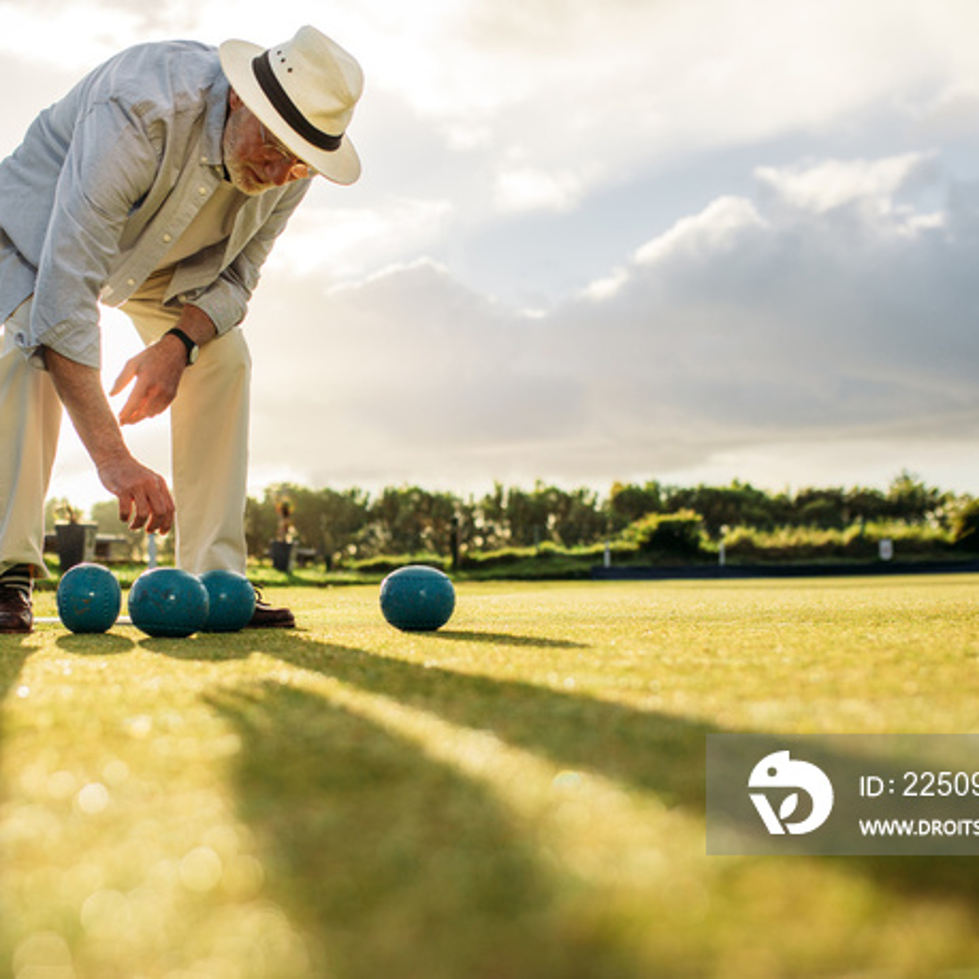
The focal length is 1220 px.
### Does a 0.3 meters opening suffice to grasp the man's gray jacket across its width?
no

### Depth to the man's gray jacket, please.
about 2.16 meters

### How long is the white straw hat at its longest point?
about 0.31 meters

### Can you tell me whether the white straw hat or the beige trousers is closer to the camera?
the white straw hat

